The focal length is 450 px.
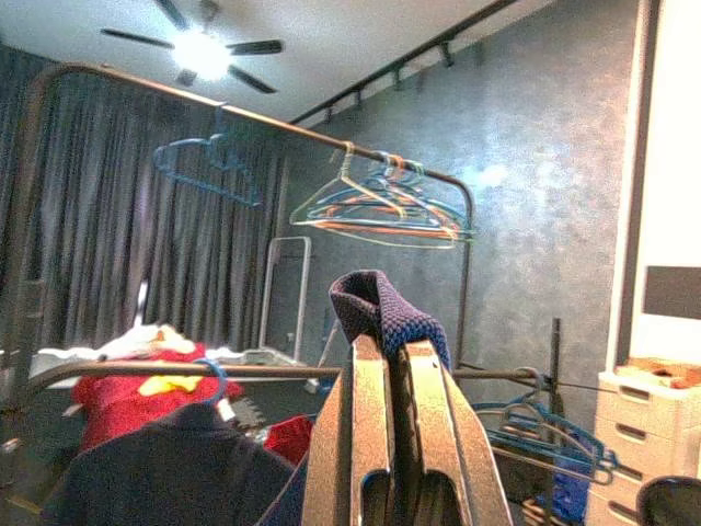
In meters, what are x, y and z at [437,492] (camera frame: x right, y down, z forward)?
(0.014, 0.038, 0.072)

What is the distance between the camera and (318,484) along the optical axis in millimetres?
68

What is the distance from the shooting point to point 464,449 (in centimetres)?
7.2

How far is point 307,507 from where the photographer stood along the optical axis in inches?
2.57

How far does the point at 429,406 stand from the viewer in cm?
7.8

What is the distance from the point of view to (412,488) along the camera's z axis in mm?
74

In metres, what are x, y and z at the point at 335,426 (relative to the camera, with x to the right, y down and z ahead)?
(-0.003, 0.029, 0.076)

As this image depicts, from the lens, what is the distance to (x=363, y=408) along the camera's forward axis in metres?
0.077

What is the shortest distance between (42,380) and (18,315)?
7.5 cm

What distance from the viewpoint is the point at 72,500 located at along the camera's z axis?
56.3 centimetres

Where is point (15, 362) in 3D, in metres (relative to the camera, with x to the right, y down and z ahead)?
(-0.346, 0.104, 0.453)

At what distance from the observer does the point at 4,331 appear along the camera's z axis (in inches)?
18.12

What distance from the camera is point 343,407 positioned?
0.079m

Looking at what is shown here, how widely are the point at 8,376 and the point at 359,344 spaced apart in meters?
0.531
